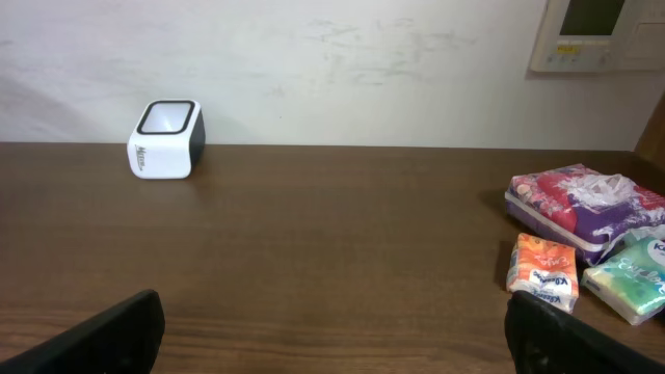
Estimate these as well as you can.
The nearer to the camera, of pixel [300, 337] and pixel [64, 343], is pixel [64, 343].
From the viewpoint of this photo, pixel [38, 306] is 31 cm away.
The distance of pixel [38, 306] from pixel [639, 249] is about 56 cm.
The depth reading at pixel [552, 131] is 63 cm.
